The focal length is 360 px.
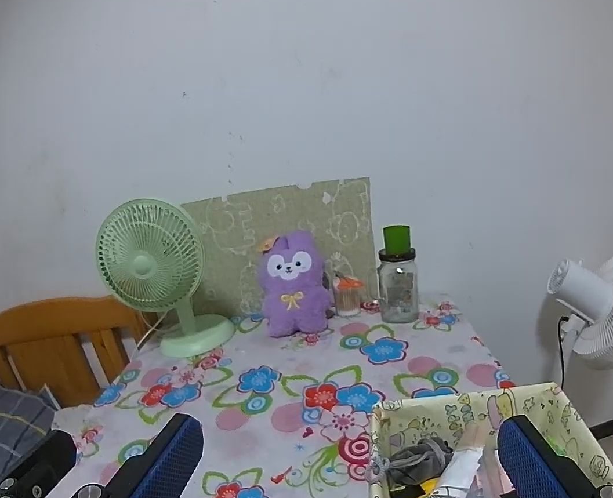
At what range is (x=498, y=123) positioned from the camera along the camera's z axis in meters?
0.707

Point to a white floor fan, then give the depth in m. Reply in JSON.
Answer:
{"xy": [608, 308], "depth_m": 0.570}

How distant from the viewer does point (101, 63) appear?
718mm

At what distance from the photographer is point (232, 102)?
0.739m

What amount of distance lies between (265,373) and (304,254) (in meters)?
0.265

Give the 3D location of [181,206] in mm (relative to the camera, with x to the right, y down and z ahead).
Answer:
(-289, -107, 796)

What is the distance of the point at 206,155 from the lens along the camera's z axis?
76.9cm

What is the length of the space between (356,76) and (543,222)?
56.2 cm

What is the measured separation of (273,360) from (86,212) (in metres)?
0.636

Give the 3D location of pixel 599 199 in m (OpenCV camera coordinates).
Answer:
(0.761, -0.177, 0.712)

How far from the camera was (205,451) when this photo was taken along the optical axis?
397 millimetres

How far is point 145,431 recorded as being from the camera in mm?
446

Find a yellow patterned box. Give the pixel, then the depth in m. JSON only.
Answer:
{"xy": [492, 476], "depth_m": 0.225}

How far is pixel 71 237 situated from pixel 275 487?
0.840 m

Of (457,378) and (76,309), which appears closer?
(457,378)

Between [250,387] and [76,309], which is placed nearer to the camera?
[250,387]

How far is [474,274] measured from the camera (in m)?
0.787

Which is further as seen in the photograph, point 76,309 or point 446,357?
point 76,309

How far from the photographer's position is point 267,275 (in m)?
0.728
